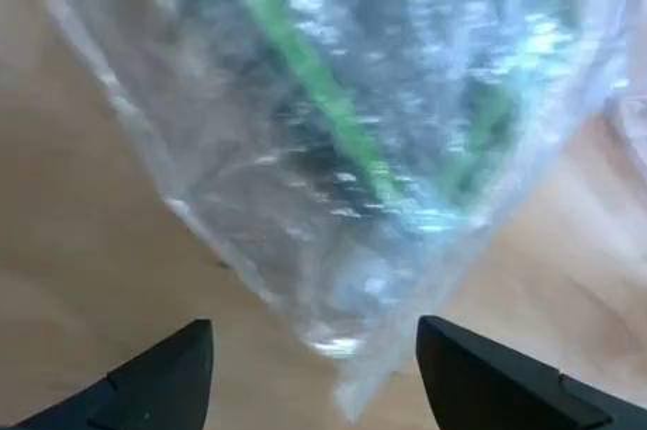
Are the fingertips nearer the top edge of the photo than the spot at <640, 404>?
Yes.
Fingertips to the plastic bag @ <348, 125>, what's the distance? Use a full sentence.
Measured from the fingertips, the plastic bag @ <348, 125> is 6 cm away.
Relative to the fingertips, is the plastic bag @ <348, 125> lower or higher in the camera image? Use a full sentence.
In the camera image, the plastic bag @ <348, 125> appears higher than the fingertips.
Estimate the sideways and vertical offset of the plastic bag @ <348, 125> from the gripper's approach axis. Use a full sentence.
To line the gripper up with the plastic bag @ <348, 125> in its own frame, it should move 1 cm right and 5 cm up.
